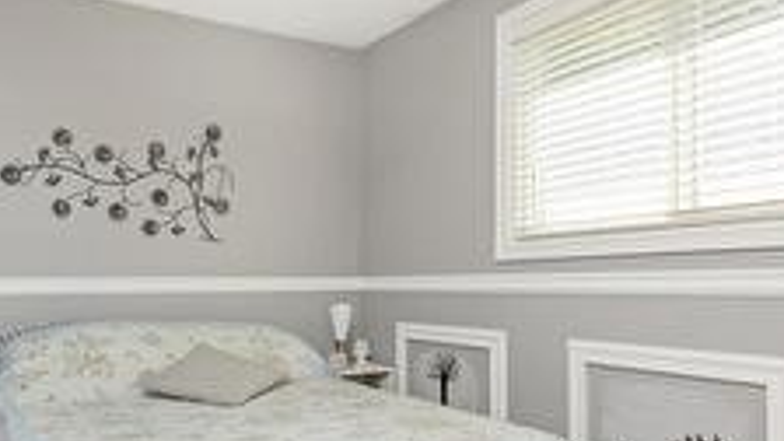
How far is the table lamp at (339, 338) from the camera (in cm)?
369.8
